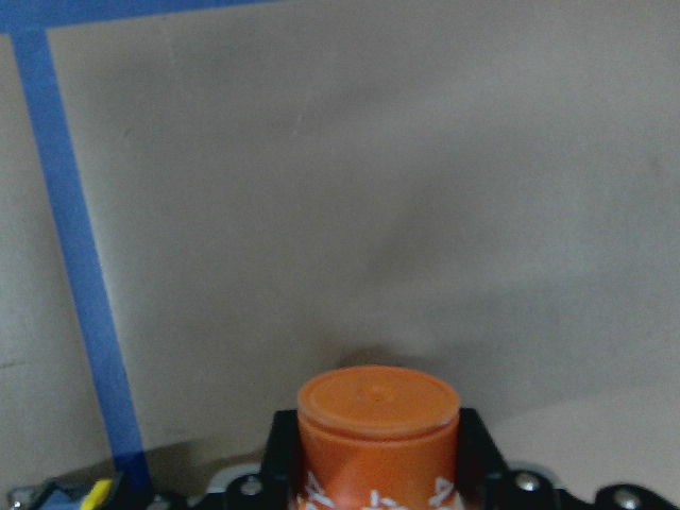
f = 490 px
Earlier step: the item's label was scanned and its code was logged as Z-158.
Q1. Tell me the distance from the viewpoint to the surface at (424, 222). I need it in mm. Just the number.
A1. 160

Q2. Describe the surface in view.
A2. A plain greyish-tan surface with blue tape lines.

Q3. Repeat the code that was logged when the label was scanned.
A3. Z-158

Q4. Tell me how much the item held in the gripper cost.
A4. I can't tell its price from the photo.

Q5. So how far away from us is the orange cylinder seen at (377, 408) in this picture in mm? Just the number.
A5. 134

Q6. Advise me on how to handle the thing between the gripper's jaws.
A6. Keep a steady, moderate grip on its sides and hold it upright so it doesn't slip.

